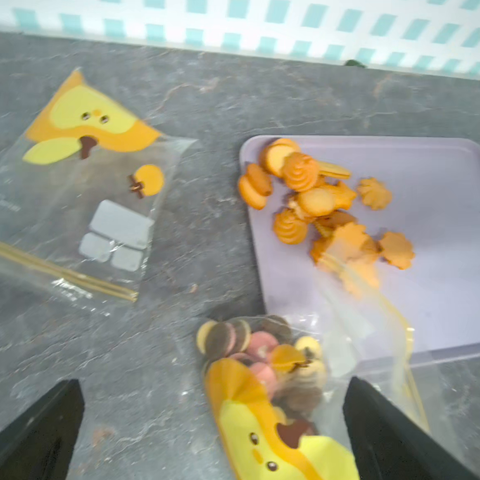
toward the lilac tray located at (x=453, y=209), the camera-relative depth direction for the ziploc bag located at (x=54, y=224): farther
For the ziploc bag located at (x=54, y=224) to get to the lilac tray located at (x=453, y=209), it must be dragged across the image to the right.
